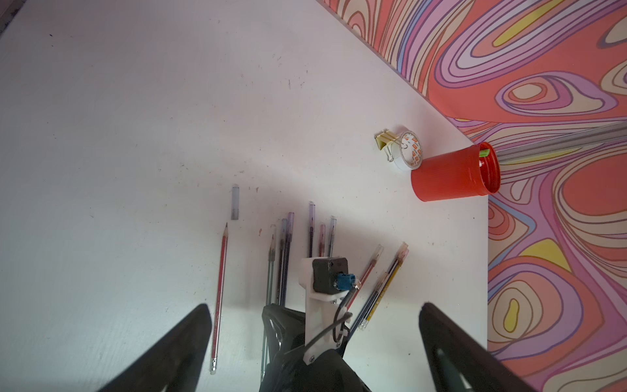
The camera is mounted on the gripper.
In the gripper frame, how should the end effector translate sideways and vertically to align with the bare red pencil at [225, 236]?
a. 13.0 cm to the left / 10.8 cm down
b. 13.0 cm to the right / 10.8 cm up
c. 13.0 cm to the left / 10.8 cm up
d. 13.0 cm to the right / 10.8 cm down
a

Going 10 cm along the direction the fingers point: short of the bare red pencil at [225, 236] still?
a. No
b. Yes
b

